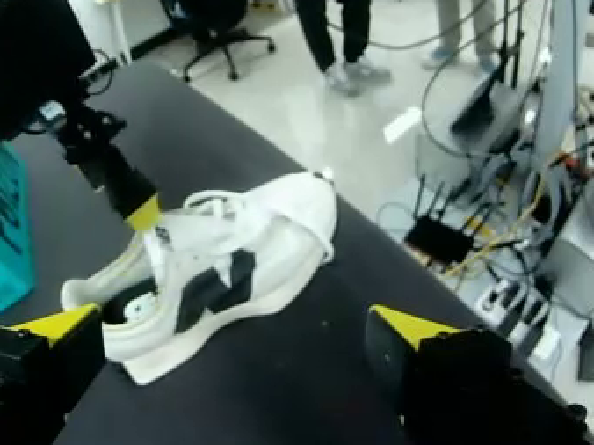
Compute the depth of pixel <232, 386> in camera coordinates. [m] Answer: 0.318 metres
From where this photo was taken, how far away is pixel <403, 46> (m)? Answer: 2.053 metres
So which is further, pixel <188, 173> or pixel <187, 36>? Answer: pixel <187, 36>
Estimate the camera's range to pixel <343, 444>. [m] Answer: 0.269 metres
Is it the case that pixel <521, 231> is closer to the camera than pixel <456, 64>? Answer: yes
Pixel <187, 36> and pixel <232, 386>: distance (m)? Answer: 3.264 metres
